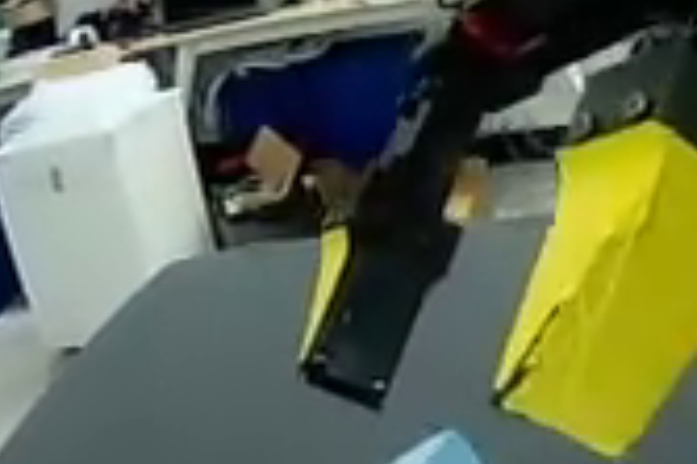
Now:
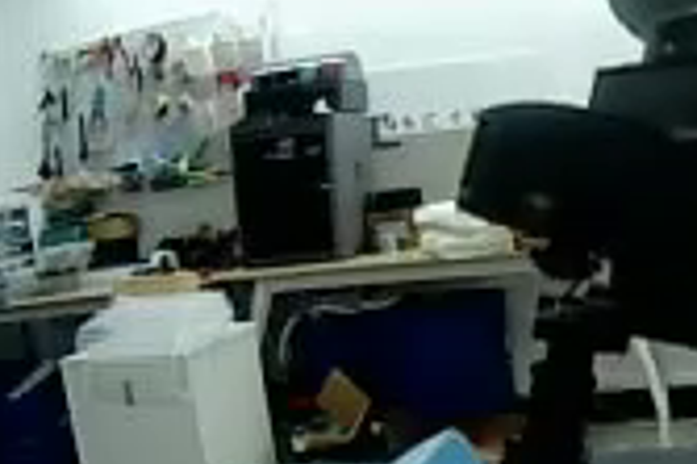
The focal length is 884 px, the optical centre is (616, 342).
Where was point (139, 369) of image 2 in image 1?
[65, 153]
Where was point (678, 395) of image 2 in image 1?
hidden
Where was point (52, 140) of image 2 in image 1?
out of view
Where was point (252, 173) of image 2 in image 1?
out of view
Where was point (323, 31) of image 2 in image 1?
out of view
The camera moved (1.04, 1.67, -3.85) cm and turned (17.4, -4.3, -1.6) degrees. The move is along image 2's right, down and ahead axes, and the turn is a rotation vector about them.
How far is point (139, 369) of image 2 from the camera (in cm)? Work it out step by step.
In image 1: (65, 153)
Lens distortion: too large to triangulate
Estimated depth ≈ 198.4 cm
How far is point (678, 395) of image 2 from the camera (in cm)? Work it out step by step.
In image 1: hidden, so can't triangulate
Estimated depth ≈ 329.0 cm
